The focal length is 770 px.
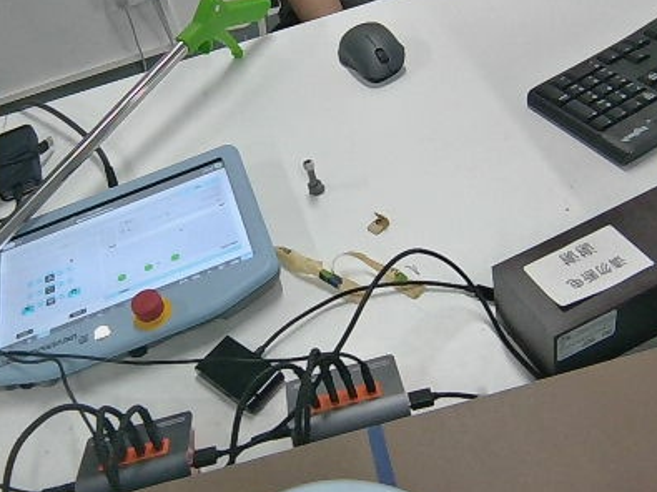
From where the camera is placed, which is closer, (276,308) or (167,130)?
(276,308)

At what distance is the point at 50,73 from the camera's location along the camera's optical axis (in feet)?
7.738

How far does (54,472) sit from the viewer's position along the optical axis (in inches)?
25.41

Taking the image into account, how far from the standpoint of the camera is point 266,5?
1014 millimetres

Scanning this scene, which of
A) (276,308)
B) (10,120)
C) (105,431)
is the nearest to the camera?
(105,431)

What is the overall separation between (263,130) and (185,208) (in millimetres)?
166

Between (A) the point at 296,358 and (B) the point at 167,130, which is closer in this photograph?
(A) the point at 296,358

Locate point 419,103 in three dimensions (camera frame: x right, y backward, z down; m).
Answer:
(0.104, -0.878, -0.162)

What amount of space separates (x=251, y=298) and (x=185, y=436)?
15.3 cm

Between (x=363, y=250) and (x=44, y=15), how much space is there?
1853 millimetres

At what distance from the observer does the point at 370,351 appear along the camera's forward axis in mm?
664

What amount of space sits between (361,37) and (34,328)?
50.9cm

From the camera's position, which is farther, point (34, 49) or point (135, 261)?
point (34, 49)

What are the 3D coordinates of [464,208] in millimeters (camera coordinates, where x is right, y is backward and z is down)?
(132, -754, -37)

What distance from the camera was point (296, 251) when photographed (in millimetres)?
734

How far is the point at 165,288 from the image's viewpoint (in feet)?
2.360

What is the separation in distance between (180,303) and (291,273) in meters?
0.111

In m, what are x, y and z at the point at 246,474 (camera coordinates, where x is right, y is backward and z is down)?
(-0.052, -0.493, 0.145)

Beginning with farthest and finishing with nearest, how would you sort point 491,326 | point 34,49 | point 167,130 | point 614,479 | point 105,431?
point 34,49 > point 167,130 > point 491,326 > point 105,431 > point 614,479

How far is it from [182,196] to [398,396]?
341 mm

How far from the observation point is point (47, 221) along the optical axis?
82.6cm

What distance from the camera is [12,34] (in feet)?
7.365

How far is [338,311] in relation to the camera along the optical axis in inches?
27.55
